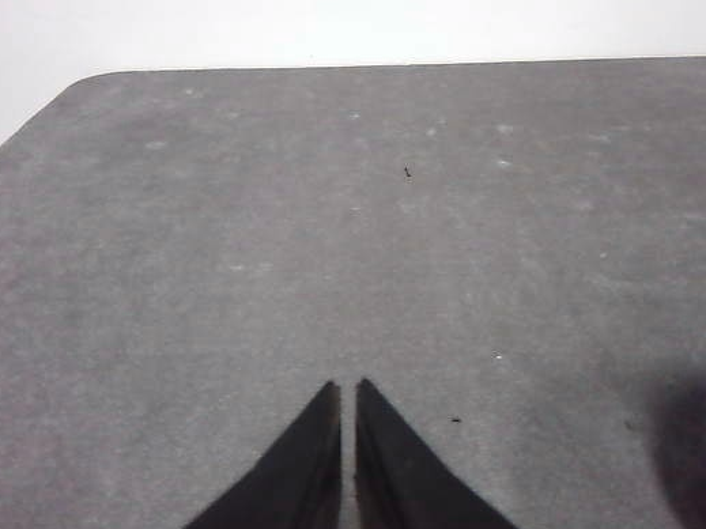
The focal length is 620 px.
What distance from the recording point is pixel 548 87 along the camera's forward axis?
625 mm

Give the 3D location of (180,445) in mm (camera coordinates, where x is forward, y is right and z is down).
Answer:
(261, -72, 76)

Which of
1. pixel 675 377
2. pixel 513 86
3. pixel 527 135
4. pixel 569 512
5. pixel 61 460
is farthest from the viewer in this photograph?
pixel 513 86

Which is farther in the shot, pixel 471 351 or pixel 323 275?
pixel 323 275

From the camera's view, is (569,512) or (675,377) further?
(675,377)

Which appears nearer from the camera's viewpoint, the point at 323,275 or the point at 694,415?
the point at 694,415

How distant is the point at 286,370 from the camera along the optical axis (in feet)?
0.97

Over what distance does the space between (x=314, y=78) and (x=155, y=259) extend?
1.188 feet

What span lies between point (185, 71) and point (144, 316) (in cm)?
44.6

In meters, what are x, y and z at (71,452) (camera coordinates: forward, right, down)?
(0.259, -0.117, 0.078)

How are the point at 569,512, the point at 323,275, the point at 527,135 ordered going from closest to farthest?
the point at 569,512 → the point at 323,275 → the point at 527,135

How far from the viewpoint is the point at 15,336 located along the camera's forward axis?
0.32 m

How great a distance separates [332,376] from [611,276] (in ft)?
0.57

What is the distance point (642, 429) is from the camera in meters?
0.26

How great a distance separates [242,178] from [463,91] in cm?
27.2

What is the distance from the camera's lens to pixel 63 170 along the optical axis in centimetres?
48.7

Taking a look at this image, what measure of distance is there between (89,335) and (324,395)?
24.4cm

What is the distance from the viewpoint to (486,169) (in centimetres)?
47.5

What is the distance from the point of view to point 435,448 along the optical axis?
25.8cm

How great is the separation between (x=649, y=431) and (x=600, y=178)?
0.798 feet

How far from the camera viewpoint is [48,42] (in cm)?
66.6

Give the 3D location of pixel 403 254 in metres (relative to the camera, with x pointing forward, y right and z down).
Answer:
(0.378, 0.031, -0.006)

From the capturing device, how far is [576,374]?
11.46 inches
